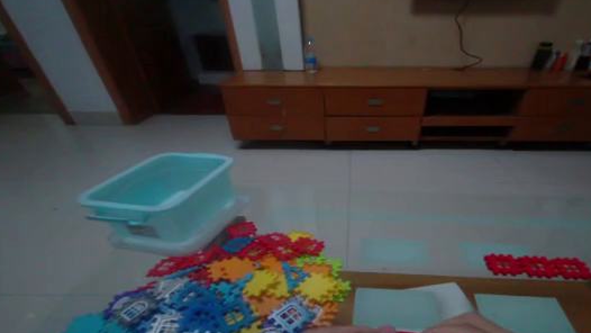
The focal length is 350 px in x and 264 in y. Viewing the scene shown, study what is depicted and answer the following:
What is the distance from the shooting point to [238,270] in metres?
0.557

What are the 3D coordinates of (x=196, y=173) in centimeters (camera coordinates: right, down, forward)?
(-17.8, 2.0, 68.5)

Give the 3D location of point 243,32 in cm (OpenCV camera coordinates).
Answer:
(-25.8, -93.0, 201.9)

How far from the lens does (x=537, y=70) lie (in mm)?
1934

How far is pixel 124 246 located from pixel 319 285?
413 mm

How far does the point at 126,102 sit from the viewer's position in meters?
2.696

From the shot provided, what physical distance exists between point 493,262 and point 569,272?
11.6 centimetres

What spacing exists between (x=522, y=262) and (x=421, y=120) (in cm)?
141.9

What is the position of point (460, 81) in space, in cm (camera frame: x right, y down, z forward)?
(91.7, -61.8, 187.3)

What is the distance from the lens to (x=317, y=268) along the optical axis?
54.5 cm

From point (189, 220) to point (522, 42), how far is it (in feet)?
7.042

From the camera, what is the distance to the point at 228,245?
65.1 cm

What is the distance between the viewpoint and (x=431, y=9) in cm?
179.1

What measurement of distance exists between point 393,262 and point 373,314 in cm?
58.3

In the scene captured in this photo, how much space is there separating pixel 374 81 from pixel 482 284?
5.021 feet

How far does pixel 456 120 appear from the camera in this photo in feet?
5.796

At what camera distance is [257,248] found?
62.0 centimetres

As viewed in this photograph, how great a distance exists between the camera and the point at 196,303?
1.629 ft
